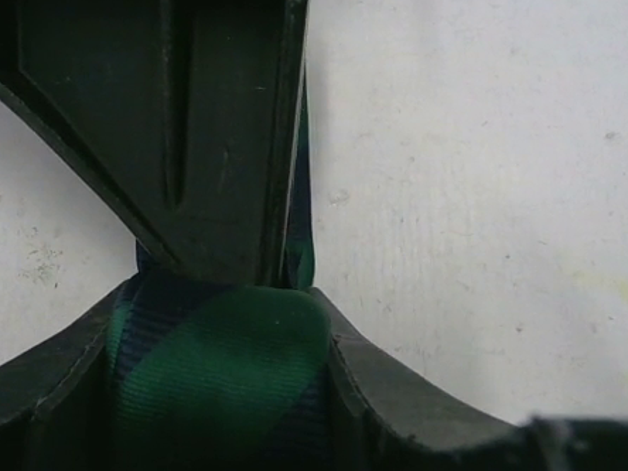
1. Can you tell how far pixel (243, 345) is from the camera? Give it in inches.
3.9
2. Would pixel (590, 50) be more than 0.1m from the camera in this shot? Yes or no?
Yes
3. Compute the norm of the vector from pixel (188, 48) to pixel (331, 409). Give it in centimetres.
6.6
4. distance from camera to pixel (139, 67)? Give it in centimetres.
10.8
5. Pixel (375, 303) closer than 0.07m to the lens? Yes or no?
No
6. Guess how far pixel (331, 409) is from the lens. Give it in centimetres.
7.9
